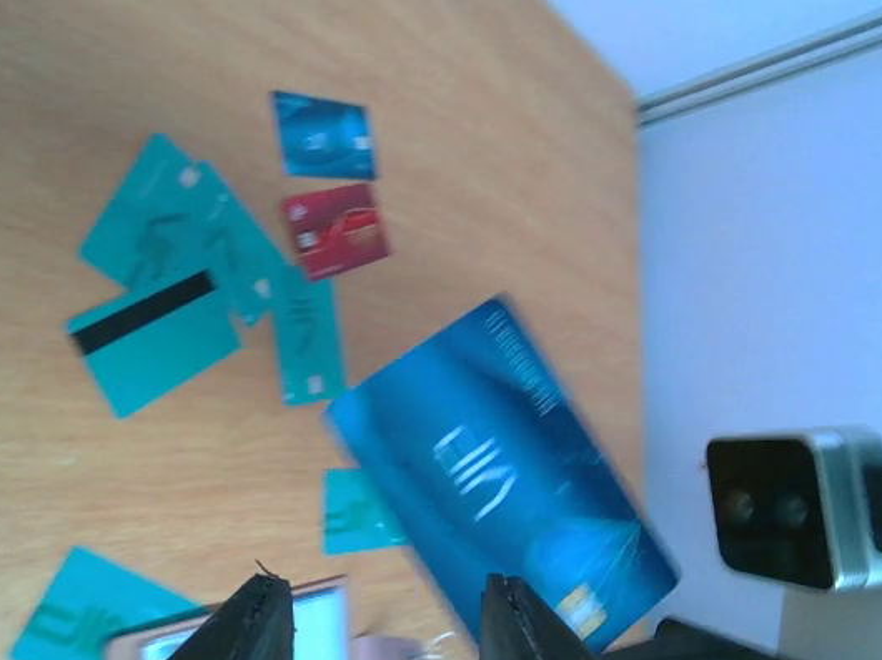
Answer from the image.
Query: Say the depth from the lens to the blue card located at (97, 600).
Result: 30.5 centimeters
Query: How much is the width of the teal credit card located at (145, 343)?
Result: 5.3 centimeters
